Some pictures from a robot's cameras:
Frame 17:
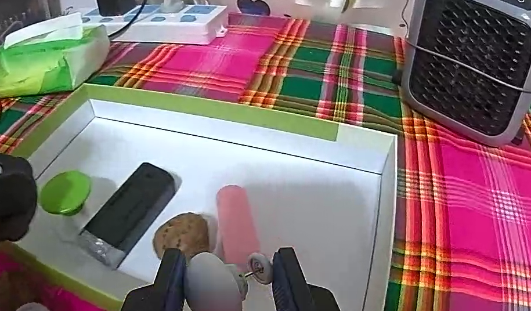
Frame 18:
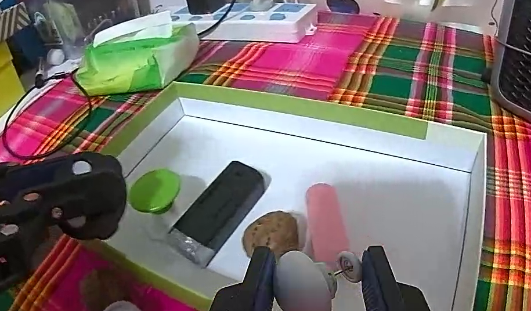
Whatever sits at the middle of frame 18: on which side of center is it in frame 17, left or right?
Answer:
left
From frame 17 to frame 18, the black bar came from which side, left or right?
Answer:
left
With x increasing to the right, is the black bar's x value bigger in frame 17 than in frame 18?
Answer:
no
